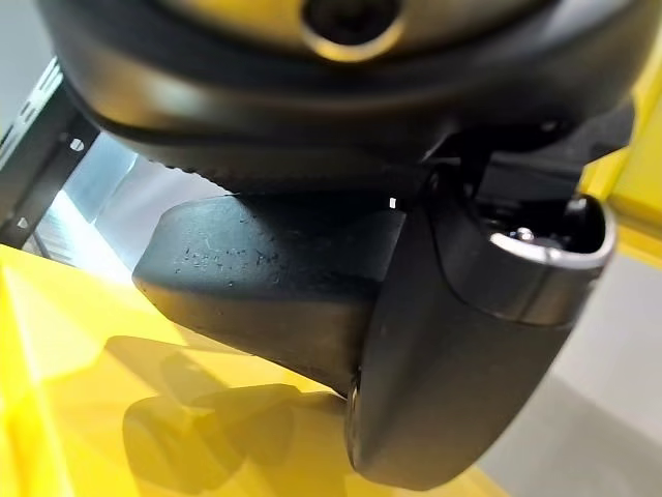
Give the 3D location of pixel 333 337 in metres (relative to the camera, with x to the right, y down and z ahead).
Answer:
(-0.003, 0.020, 0.085)

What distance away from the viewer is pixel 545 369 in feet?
0.203

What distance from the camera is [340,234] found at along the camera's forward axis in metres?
0.084

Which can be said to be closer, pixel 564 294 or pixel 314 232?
pixel 564 294

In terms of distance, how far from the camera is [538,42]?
41 mm

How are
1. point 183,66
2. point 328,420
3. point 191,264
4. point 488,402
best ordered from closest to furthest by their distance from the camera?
1. point 183,66
2. point 488,402
3. point 191,264
4. point 328,420

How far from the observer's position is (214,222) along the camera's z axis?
0.100m

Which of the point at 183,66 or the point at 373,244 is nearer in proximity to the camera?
the point at 183,66

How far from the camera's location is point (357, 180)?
0.241 feet

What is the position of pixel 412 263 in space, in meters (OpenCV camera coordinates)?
(0.014, 0.000, 0.065)

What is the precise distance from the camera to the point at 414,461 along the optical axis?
0.086 meters

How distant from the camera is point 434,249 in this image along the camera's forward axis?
60 mm

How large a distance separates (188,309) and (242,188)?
0.040 m

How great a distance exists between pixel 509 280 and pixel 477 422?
0.039m

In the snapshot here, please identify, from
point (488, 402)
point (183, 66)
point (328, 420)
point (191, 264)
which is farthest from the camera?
point (328, 420)

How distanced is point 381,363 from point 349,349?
14 mm

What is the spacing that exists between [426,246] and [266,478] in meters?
0.109

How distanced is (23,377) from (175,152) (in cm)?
10.8

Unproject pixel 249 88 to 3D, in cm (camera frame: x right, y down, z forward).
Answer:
(-1.5, -2.6, 4.8)

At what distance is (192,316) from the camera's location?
9.6cm

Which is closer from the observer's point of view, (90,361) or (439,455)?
(439,455)

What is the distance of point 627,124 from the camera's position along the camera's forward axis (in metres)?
0.054

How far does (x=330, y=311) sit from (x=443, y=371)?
0.030 meters
